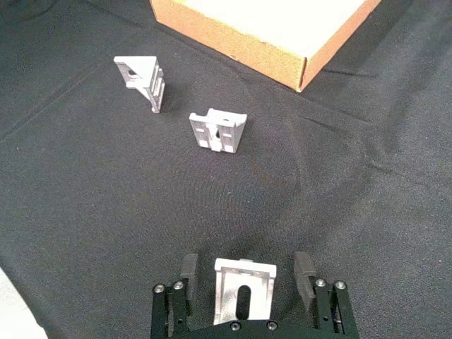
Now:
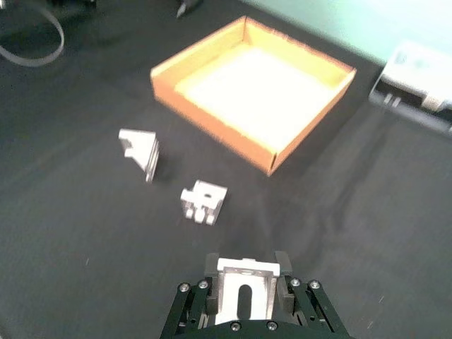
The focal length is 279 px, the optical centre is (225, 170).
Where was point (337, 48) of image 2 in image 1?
out of view
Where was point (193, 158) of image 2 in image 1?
[205, 83]
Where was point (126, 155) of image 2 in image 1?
[128, 85]
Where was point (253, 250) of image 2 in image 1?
[284, 183]
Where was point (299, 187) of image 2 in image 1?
[338, 104]
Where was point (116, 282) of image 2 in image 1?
[125, 224]
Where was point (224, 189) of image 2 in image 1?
[244, 115]
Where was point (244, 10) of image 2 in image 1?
out of view
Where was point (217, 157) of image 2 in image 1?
[234, 78]
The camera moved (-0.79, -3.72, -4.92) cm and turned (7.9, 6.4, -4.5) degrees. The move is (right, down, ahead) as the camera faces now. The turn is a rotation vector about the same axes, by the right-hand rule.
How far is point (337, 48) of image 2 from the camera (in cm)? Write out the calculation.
Same point in image 1: out of view, so can't triangulate
Estimated depth ≈ 49.3 cm
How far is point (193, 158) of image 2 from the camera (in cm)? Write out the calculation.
Same point in image 1: (205, 83)
Lens distortion: small
Corrected for the turn = (205, 83) rotated by (-7.9, -6.4, 4.5) degrees = (180, 120)
Disparity in y = 120 - 158 = -38 px
Pixels from centre = 120 - 170 = -50 px
Depth = (focal length * move down - pixels from centre * move ahead) / disparity = (279 * (-3.72) - (-50) * (-4.92)) / (-38) = (-1037.88 - 246) / (-38) = -1283.88 / (-38) = 33.8 cm
